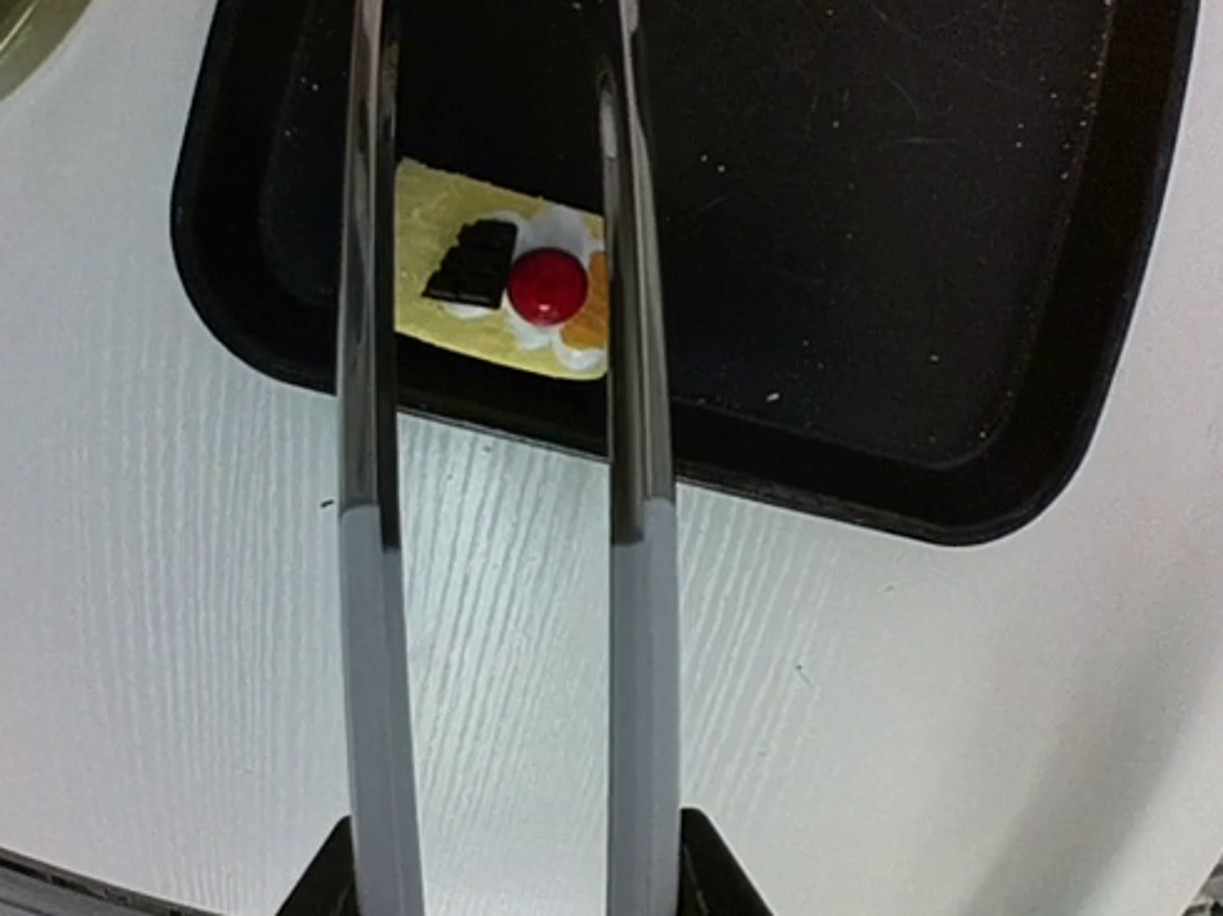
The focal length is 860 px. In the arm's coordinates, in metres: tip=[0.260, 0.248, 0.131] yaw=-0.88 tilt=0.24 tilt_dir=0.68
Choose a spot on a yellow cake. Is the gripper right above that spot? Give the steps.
Yellow cake: pixel (510, 280)
Where the gripper would land: (521, 502)
Gap right in the picture ≈ -0.001 m
Gap up in the picture ≈ 0.062 m
Picture right, in the arm's axes = (cos(yaw), sin(yaw)) = (cos(-0.88), sin(-0.88)) = (0.637, -0.771)
Picture up, in the arm's axes = (-sin(yaw), cos(yaw)) = (0.771, 0.637)
Move = gap right * picture right + gap up * picture up = -0.001 * (0.637, -0.771) + 0.062 * (0.771, 0.637) = (0.047, 0.040) m
New position = tip + move = (0.260, 0.248) + (0.047, 0.040) = (0.307, 0.288) m
Length of the move = sqrt(0.047^2 + 0.040^2) = 0.062 m
Lined up (within 0.02 m)? 0.062 >= 0.02, so no
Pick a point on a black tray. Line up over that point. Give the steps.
Black tray: pixel (872, 143)
Where the gripper would land: (521, 502)
Gap right in the picture ≈ 0.091 m
Gap up in the picture ≈ 0.095 m
Picture right, in the arm's axes = (cos(yaw), sin(yaw)) = (cos(-0.88), sin(-0.88)) = (0.637, -0.771)
Picture up, in the arm's axes = (-sin(yaw), cos(yaw)) = (0.771, 0.637)
Move = gap right * picture right + gap up * picture up = 0.091 * (0.637, -0.771) + 0.095 * (0.771, 0.637) = (0.131, -0.010) m
New position = tip + move = (0.260, 0.248) + (0.131, -0.010) = (0.391, 0.238) m
Length of the move = sqrt(0.131^2 + (-0.010)^2) = 0.131 m
Lined up before the move (within 0.02 m)? 0.131 >= 0.02, so no
